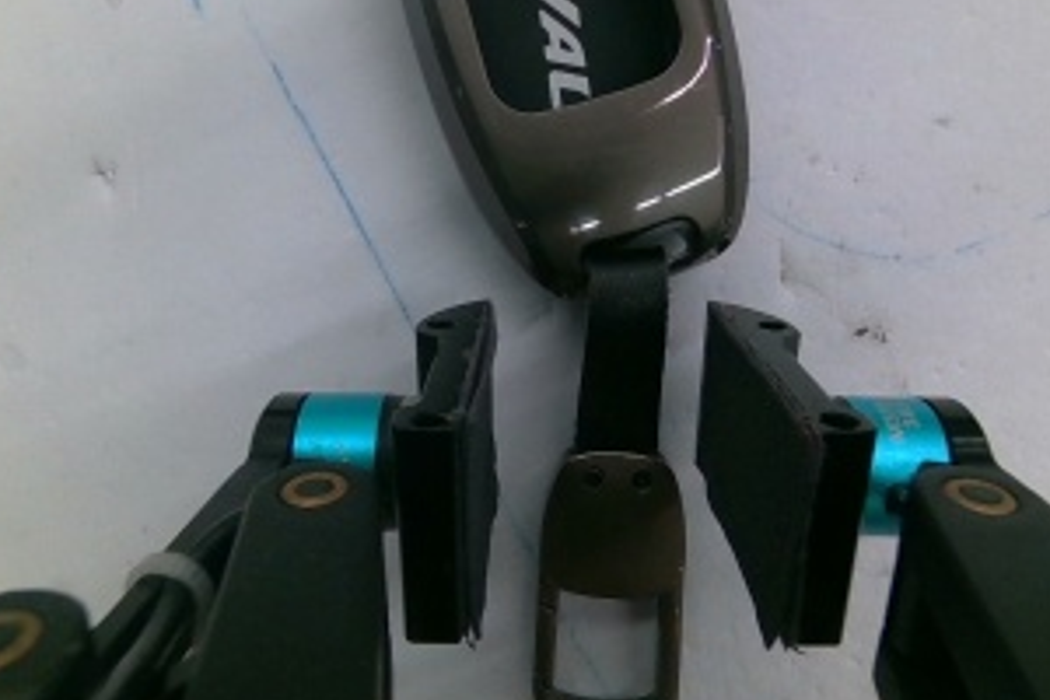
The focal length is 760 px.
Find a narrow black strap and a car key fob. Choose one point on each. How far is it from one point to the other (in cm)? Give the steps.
Narrow black strap: at (614, 400), depth ≈ 10.6 cm
Car key fob: at (568, 19), depth ≈ 10.1 cm
Gap in the image plane ≈ 5.1 cm
Depth gap = 10.6 - 10.1 = 0.5 cm
Distance = √(gap in the image plane² + depth gap²) = √(5.1² + 0.5²) = 5.1 cm
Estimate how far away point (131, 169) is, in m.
0.122
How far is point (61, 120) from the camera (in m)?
0.123
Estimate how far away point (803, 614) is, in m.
0.074
